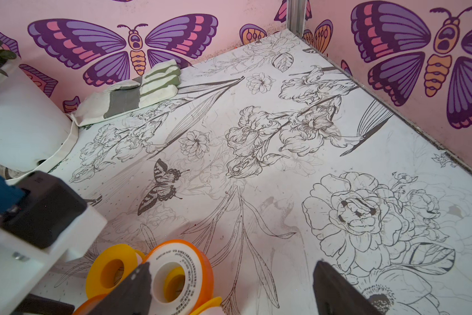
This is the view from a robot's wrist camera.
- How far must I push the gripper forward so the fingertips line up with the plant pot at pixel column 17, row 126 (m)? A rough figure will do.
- About 0.24 m.
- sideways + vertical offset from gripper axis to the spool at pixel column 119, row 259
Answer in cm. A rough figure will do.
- Left 13 cm, down 10 cm.
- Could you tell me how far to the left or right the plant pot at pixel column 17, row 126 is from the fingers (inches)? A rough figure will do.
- Left 14 in.
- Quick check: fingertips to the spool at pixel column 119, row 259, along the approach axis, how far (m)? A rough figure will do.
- About 0.09 m.
